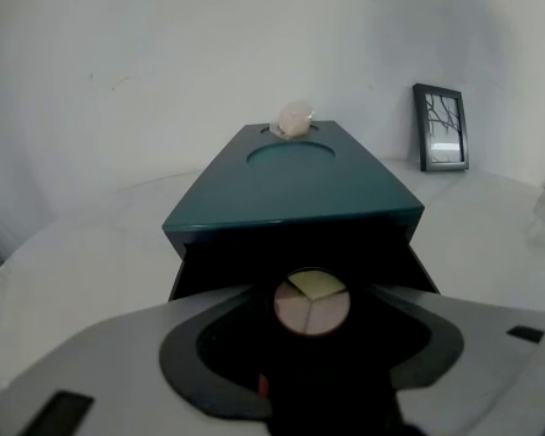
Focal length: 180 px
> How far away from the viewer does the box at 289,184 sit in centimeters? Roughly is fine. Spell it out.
twelve centimetres
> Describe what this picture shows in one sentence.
A gripper is in front of a dark teal box with an open drawer on a white surface, with a round three-section item near the gripper, a small pale lump on top of the box and a framed picture behind.
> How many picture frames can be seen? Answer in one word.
One
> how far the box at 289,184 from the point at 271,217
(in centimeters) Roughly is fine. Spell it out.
three centimetres
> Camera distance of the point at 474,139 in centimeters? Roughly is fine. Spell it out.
twenty-one centimetres
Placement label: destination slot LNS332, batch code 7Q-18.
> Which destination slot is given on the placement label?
The destination slot is LNS332.
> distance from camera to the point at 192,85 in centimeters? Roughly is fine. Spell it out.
twenty-four centimetres
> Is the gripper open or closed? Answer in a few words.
It looks open.
